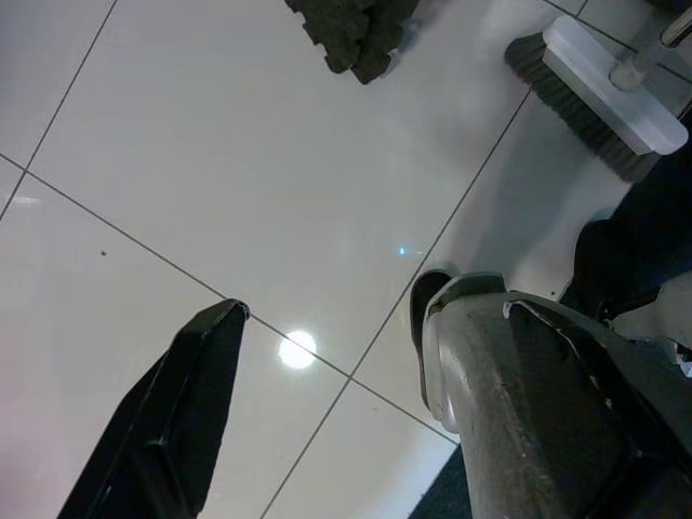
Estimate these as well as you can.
Which one is more in the foreground, the point at column 414, row 187 or the point at column 619, row 424?
point at column 619, row 424
How long would a straight line from the point at column 340, row 79 to the point at column 624, row 268 be? Give it in mm.
437
Which is nearest the camera out of the point at column 311, row 415 and the point at column 624, row 268?
point at column 624, row 268
distance camera the point at column 446, row 186
Give it in mm.
603
depth from camera for the point at column 244, row 168
Give it in mm.
627
From this vantage point, how far off is the point at column 340, row 79? Give it in mm.
599
